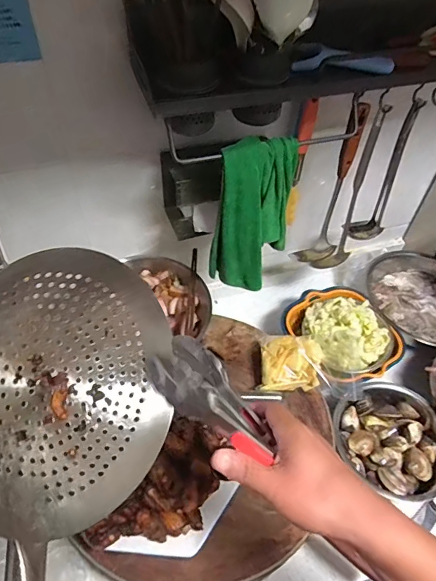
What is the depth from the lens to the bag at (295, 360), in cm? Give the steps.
Edge pixels: (261, 362), (322, 362)
Real size across the line of sight: about 11.2 cm
Size in pixels = 322 - 261 = 61 px
Focal length: about 420 px
Distance = focal length * real size / size in pixels = 420 * 11.2 / 61 = 77.1 cm
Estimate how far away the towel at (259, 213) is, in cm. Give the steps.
Edge pixels: (263, 137), (245, 289)
Real size across the line of sight: about 23.2 cm
Size in pixels = sqrt((263 - 245)^2 + (289 - 137)^2) = 153 px
Distance = focal length * real size / size in pixels = 420 * 23.2 / 153 = 63.7 cm
